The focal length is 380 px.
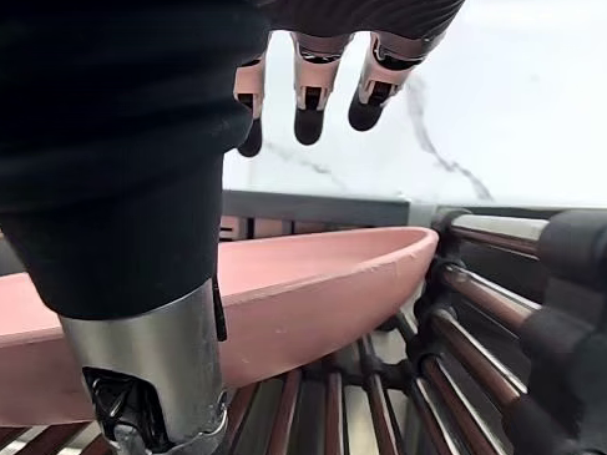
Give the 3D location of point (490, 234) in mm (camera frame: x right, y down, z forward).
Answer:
(62, 3, 134)

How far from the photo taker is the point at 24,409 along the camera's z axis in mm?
85

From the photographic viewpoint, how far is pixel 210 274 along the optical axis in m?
0.064

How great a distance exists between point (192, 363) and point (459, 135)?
1.345ft

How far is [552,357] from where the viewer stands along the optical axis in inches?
3.49

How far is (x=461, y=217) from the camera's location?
0.530 feet

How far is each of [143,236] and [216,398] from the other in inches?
1.57

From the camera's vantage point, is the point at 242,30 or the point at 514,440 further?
the point at 514,440

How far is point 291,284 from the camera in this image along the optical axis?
0.101m

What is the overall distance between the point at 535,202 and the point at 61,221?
454 mm

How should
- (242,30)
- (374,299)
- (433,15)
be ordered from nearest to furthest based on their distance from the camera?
(242,30), (433,15), (374,299)

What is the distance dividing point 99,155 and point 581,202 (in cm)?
47.5

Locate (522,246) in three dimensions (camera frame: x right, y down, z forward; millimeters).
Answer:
(61, 5, 114)

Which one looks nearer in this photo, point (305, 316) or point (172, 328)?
point (172, 328)

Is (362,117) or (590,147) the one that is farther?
(590,147)

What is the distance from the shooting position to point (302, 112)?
187 millimetres

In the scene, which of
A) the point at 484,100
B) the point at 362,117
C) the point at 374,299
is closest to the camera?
the point at 374,299

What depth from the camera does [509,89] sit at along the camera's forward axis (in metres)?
0.413

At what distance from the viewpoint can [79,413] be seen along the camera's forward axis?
8.6 centimetres

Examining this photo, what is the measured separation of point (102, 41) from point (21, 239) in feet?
0.096

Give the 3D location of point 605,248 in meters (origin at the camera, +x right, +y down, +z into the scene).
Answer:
(0.060, 0.004, 0.083)

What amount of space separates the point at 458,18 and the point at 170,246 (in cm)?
45.6

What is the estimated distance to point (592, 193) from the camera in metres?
0.411
